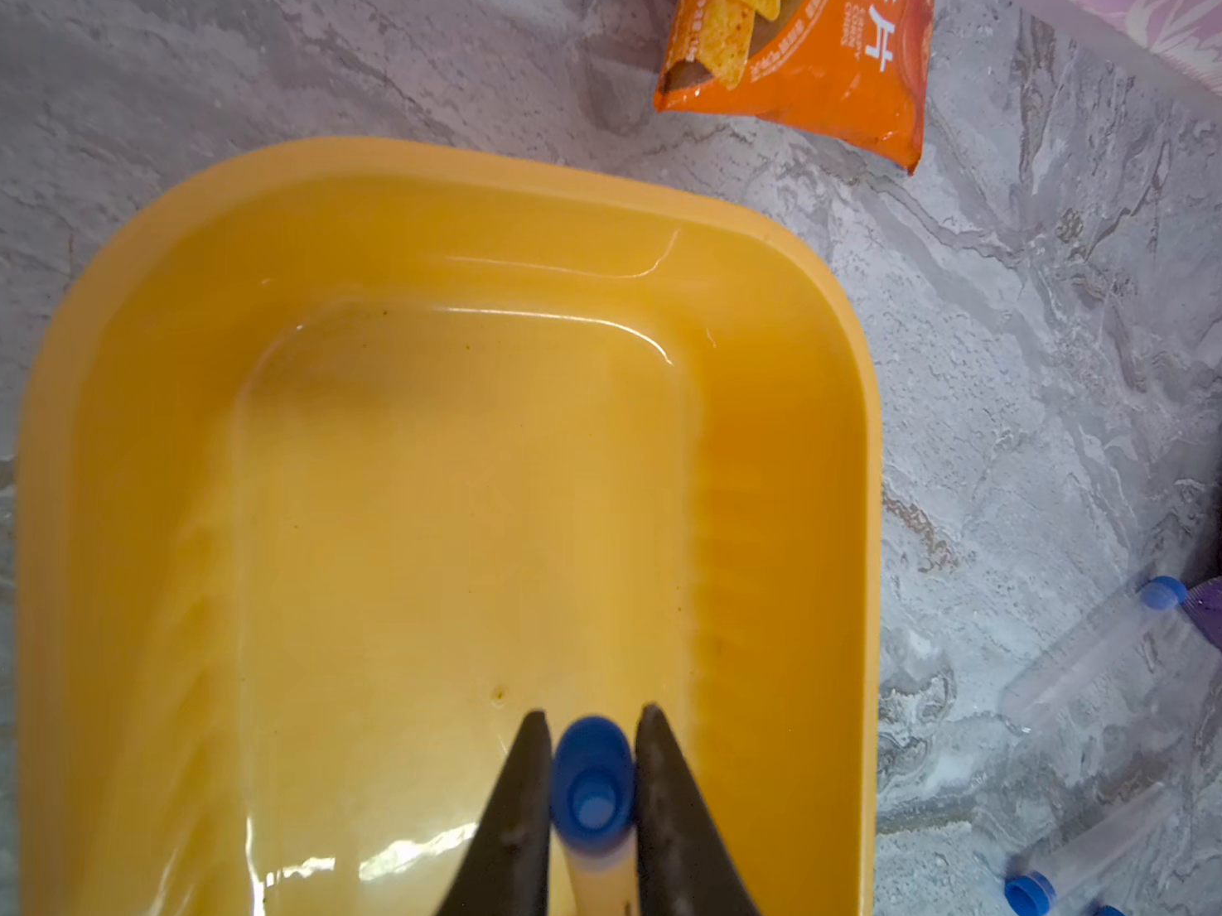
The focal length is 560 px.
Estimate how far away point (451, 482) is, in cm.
15.7
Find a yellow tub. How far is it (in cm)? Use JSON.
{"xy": [455, 445], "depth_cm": 15.7}
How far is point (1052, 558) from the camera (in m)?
0.29
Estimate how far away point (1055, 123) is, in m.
0.28
